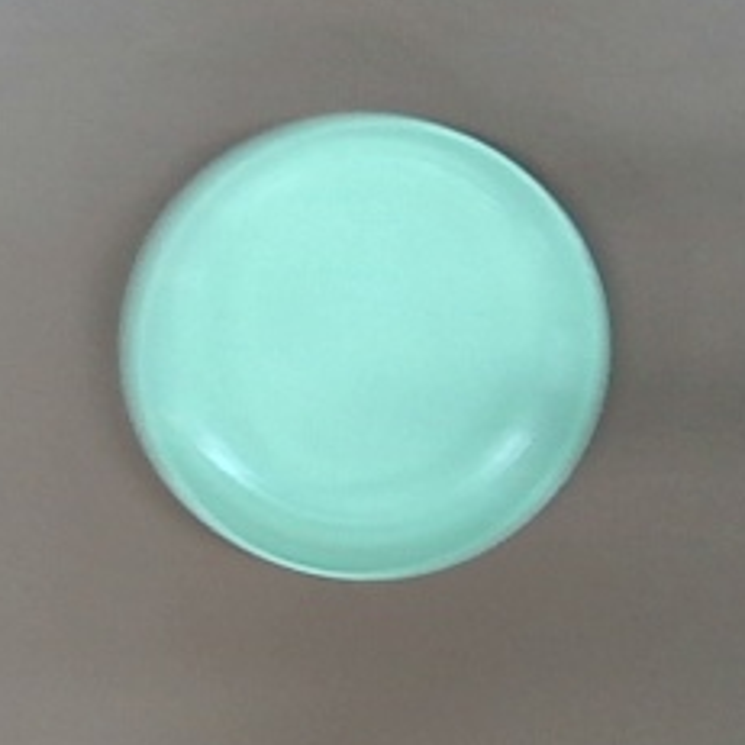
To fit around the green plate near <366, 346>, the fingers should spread 20 cm.
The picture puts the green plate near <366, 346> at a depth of 54 cm.
